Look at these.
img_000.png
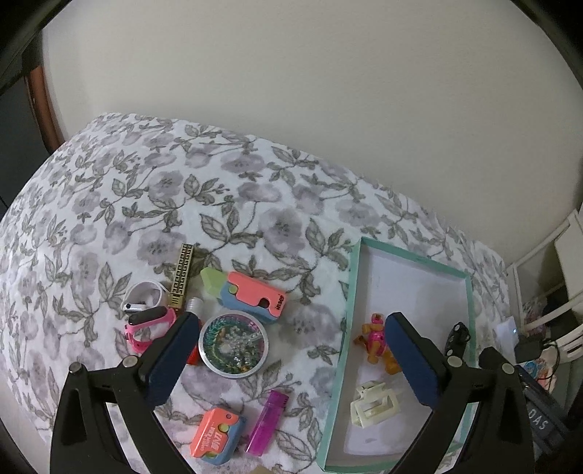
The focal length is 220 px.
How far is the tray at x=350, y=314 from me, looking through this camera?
24.2 cm
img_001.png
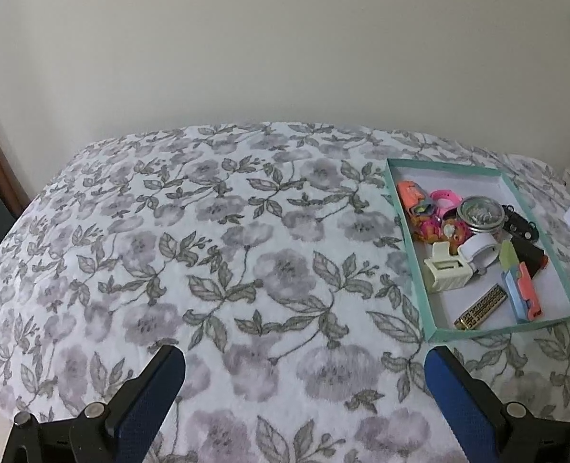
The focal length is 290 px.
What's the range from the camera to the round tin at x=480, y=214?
32.7 cm
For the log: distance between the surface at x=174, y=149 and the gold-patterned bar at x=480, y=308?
61.8 cm
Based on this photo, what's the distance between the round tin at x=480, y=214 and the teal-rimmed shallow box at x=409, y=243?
12.1 cm
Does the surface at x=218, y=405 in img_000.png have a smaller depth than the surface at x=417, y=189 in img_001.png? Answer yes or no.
yes
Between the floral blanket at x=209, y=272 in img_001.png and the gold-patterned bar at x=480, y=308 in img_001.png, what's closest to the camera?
the gold-patterned bar
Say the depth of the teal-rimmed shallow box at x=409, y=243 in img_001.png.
31.8 cm
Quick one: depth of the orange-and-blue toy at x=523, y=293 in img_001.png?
24.6 cm
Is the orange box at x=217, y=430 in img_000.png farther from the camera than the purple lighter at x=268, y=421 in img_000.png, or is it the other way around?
the purple lighter
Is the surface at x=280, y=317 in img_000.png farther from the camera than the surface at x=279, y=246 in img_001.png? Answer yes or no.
no
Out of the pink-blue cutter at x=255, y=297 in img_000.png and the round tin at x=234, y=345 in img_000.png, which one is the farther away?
the pink-blue cutter
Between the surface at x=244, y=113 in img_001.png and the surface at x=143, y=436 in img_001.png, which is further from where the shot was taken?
the surface at x=244, y=113 in img_001.png
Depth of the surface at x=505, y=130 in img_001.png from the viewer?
49.9 cm
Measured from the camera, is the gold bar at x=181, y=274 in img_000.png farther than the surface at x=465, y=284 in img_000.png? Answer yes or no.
no
